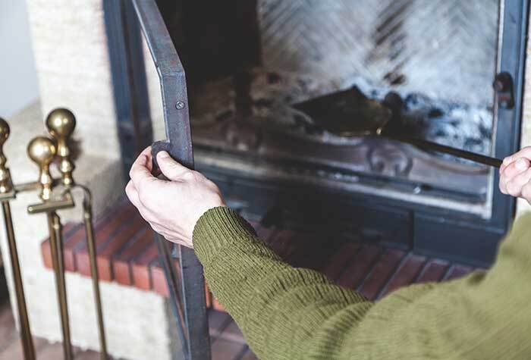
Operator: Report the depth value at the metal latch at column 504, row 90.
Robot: 2315 millimetres
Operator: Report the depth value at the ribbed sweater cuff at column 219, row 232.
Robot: 1755 millimetres
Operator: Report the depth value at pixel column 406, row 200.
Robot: 2562 millimetres
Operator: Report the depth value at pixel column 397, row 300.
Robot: 1608 millimetres
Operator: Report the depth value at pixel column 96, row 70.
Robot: 2702 millimetres
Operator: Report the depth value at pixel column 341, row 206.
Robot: 2638 millimetres
